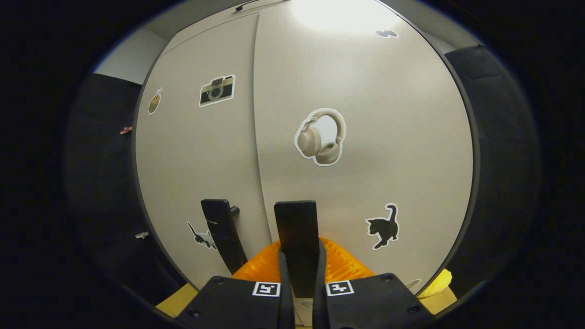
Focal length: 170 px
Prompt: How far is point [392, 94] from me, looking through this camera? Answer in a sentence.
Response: Its depth is about 12 centimetres.

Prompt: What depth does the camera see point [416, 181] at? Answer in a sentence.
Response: Point [416, 181] sits about 12 centimetres away.

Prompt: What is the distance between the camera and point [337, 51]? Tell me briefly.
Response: About 13 centimetres from the camera.

